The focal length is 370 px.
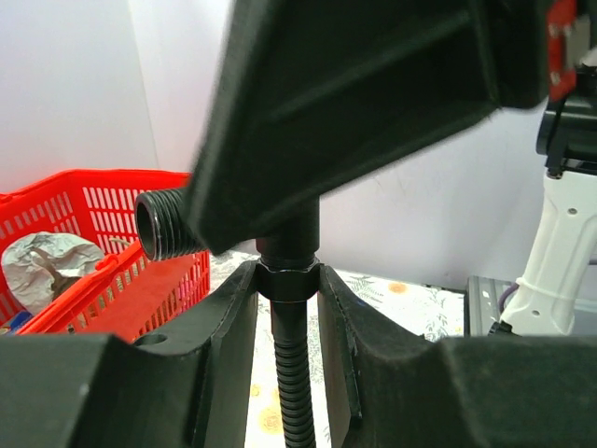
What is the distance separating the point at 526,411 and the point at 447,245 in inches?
30.01

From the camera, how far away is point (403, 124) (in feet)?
0.303

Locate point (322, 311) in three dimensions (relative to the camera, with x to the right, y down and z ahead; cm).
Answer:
(0.8, 2.2, 9.4)

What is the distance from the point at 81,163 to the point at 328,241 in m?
0.540

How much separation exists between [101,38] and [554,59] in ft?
2.770

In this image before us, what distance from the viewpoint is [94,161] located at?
2.480 ft

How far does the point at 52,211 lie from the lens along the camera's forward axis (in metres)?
0.667

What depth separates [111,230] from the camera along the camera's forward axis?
73.3 cm

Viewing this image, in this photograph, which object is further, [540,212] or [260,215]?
[540,212]

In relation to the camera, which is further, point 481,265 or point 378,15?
point 481,265

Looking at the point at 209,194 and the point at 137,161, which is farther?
the point at 137,161

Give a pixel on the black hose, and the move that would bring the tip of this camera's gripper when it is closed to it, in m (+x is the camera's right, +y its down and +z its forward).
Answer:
(294, 392), offset (0.003, 0.049, -0.001)

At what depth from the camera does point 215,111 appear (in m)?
0.088

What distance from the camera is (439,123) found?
90mm

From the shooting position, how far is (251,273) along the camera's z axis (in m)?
0.129

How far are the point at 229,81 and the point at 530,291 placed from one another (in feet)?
1.409

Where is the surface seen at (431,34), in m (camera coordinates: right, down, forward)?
(0.031, -0.042, 0.079)

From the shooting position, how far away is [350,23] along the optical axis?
79 millimetres
